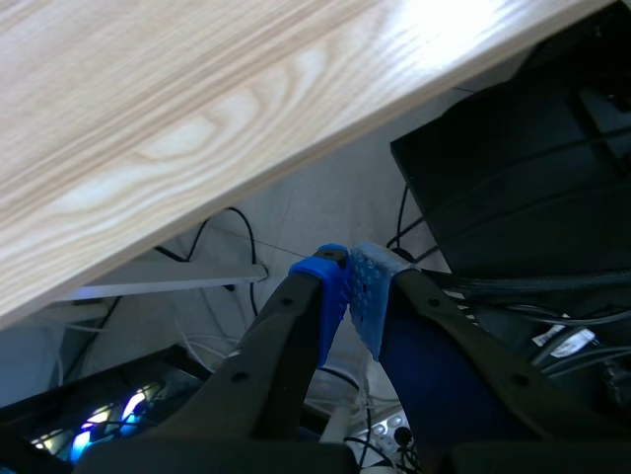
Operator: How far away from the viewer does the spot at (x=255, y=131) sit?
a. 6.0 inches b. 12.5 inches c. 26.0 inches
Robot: a.
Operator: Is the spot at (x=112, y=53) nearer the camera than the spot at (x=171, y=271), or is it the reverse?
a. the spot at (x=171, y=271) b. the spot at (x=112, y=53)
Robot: b.
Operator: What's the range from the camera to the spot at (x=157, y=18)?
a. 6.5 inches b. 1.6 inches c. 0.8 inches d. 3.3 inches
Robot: a.
